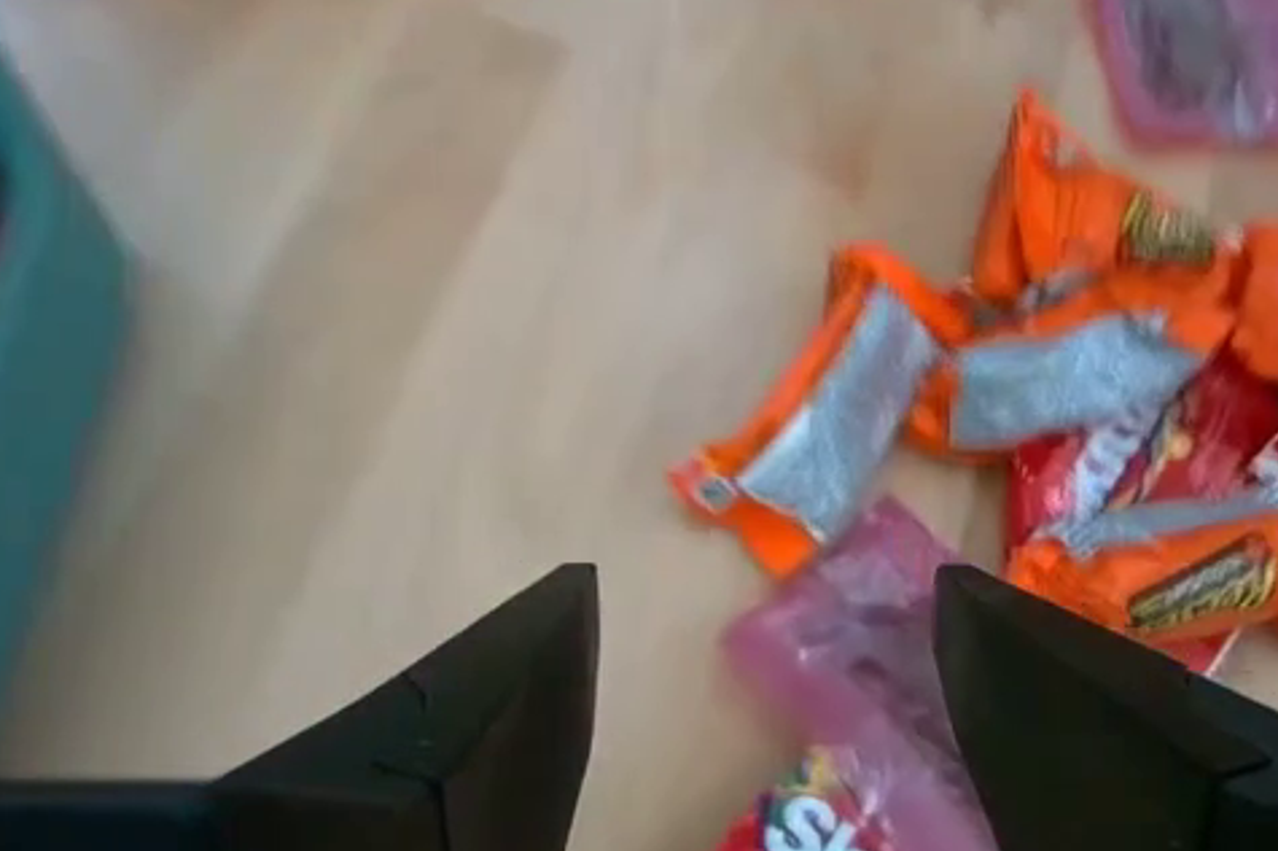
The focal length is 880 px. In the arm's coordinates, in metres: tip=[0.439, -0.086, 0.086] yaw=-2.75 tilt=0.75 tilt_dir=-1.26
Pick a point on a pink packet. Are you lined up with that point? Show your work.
Pink packet: pixel (835, 639)
Going straight down, the gripper lands at: (720, 698)
Offset right in the picture: about 0.025 m
Offset up in the picture: about 0.011 m
Picture right, in the arm's axes = (cos(yaw), sin(yaw)) = (cos(-2.75), sin(-2.75)) = (-0.924, -0.382)
Picture up, in the arm's axes = (-sin(yaw), cos(yaw)) = (0.382, -0.924)
Move = offset right * picture right + offset up * picture up = 0.025 * (-0.924, -0.382) + 0.011 * (0.382, -0.924) = (-0.019, -0.020) m
Target = tip + move = (0.439, -0.086) + (-0.019, -0.020) = (0.420, -0.106) m
Distance to move = sqrt((-0.019)^2 + (-0.020)^2) = 0.028 m
Lined up (within 0.02 m)? 0.028 >= 0.02, so no
